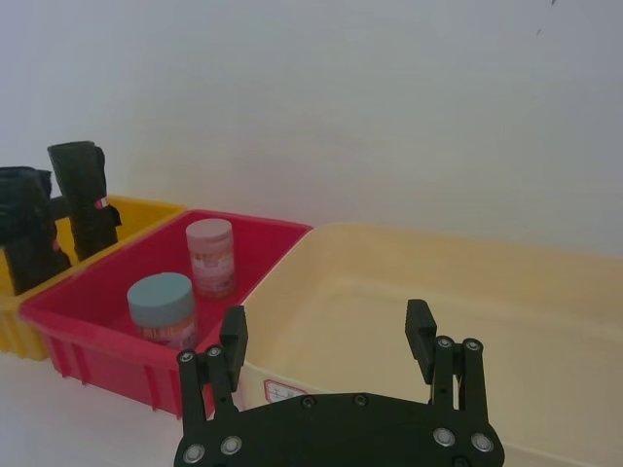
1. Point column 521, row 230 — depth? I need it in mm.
426mm
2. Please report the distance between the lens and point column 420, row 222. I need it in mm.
457mm
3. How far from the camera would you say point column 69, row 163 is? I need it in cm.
40.6cm
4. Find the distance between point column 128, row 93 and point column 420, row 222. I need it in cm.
43.0cm
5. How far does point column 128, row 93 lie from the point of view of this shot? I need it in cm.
53.0cm
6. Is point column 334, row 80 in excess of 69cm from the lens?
No
